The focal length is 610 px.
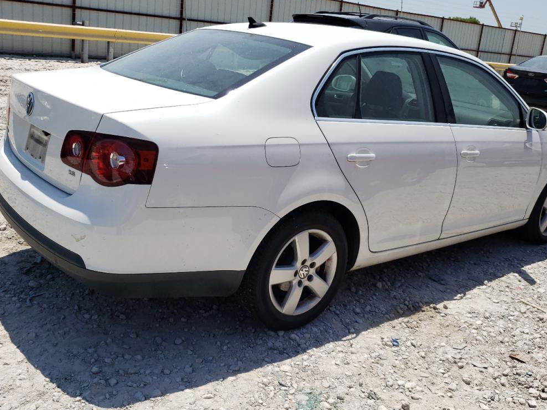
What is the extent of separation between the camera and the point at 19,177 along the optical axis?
3.16 metres

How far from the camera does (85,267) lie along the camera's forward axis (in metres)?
2.76

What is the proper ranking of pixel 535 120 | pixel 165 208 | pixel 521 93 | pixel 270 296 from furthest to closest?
pixel 521 93 → pixel 535 120 → pixel 270 296 → pixel 165 208

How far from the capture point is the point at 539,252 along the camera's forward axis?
17.5 feet

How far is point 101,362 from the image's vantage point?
118 inches

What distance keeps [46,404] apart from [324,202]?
1691mm

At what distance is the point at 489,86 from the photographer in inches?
180

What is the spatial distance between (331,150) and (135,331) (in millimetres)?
1447

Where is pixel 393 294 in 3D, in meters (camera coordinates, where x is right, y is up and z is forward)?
(0.82, -0.61, 4.18)

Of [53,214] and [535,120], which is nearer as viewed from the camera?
[53,214]

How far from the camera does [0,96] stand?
833 cm

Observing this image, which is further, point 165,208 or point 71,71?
point 71,71

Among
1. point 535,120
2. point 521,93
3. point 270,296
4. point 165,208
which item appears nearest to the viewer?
point 165,208

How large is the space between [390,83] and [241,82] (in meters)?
1.11

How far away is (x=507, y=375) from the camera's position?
3398 mm

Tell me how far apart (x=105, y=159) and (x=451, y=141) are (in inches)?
91.8

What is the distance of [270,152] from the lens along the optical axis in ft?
9.89

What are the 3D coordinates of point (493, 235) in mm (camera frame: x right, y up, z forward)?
(2033, -281, 5611)

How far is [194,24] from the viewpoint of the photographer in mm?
19056

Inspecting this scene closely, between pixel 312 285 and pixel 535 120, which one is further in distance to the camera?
pixel 535 120

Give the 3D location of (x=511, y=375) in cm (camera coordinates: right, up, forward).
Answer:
(132, -95, 340)

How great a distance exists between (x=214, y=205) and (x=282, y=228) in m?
0.46

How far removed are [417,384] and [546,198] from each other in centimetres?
277
